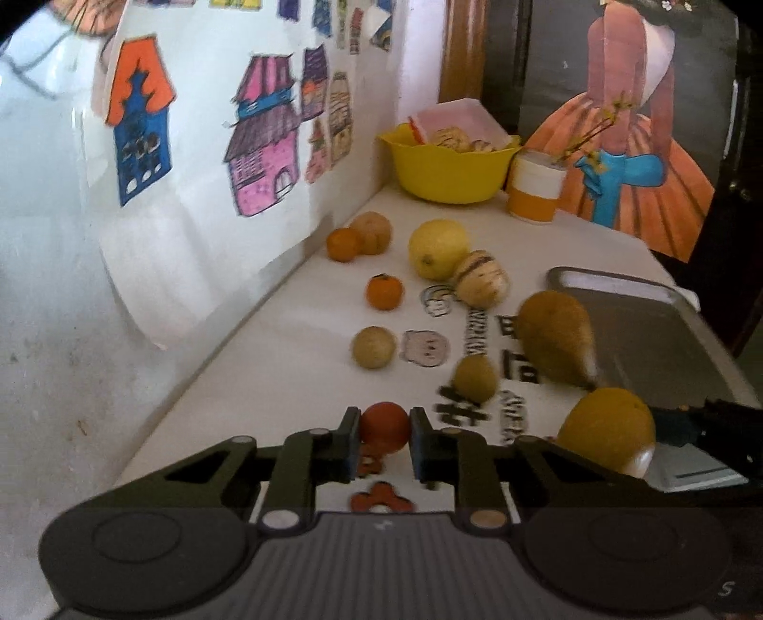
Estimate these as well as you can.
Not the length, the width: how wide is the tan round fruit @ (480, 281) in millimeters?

44

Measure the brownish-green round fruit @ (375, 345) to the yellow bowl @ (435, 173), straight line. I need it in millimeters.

328

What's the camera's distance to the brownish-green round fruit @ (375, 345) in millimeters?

216

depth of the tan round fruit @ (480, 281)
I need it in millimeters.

266

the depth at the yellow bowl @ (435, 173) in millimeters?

444

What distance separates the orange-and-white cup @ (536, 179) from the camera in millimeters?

445

